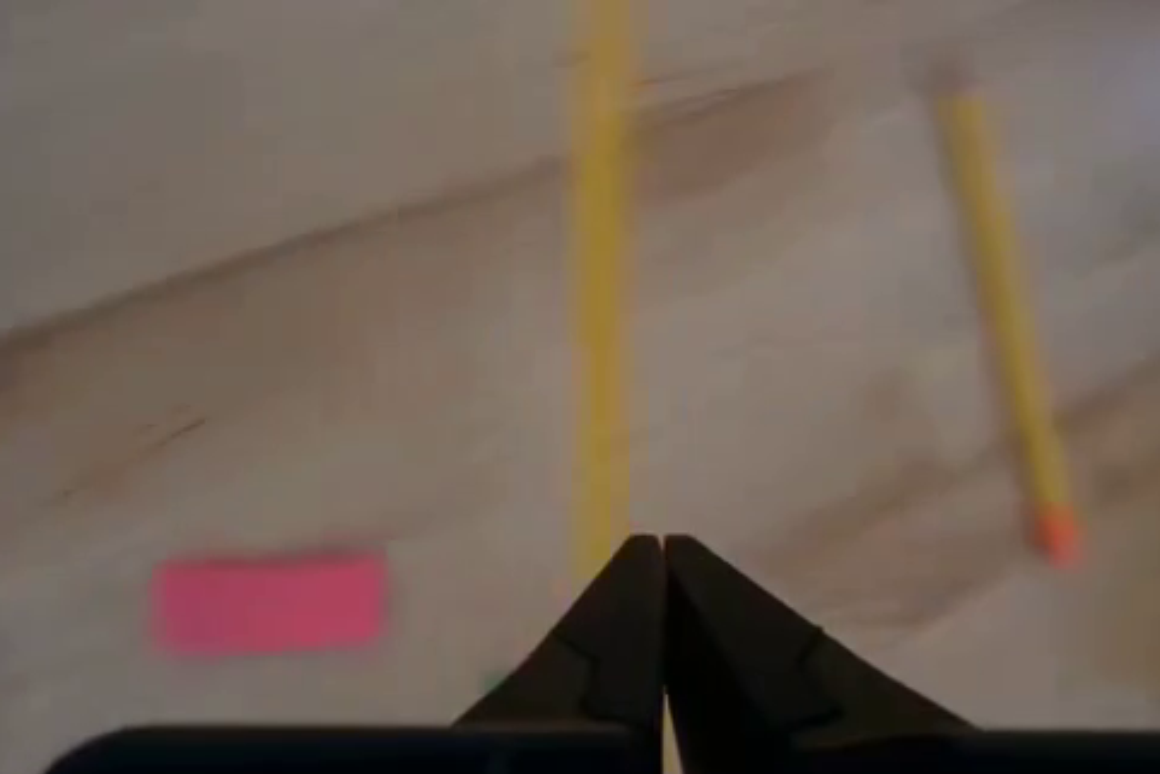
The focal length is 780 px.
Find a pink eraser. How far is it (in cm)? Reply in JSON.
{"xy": [235, 606], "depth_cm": 17.8}
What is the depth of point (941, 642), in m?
0.28
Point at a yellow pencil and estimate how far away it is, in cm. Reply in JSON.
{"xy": [963, 119], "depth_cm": 24.4}
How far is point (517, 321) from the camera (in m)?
0.20
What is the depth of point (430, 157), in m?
0.18
